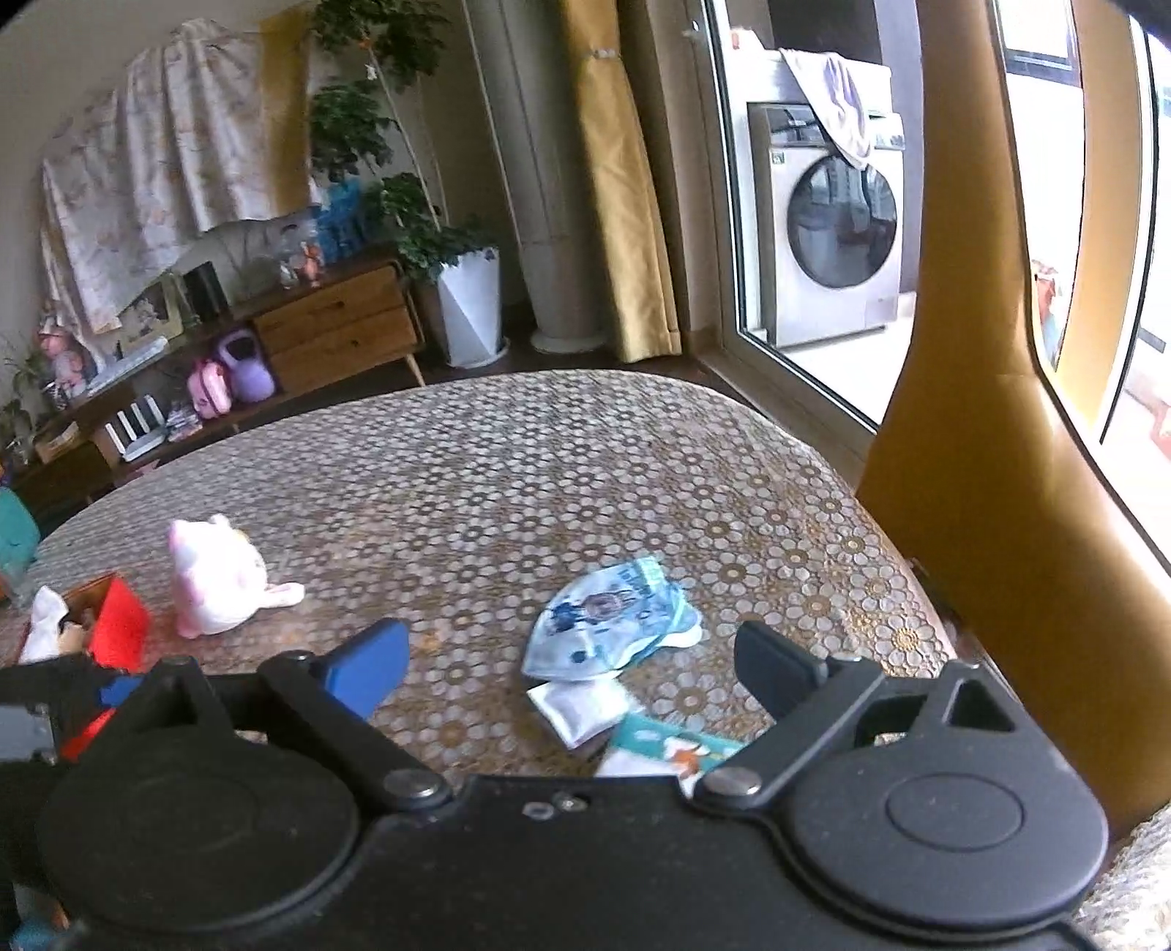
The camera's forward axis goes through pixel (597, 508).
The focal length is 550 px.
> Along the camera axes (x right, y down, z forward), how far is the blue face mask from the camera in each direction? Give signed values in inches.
[1.0, 3.0, 13.7]
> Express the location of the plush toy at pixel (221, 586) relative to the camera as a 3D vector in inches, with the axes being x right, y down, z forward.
[-10.9, 2.7, 14.1]
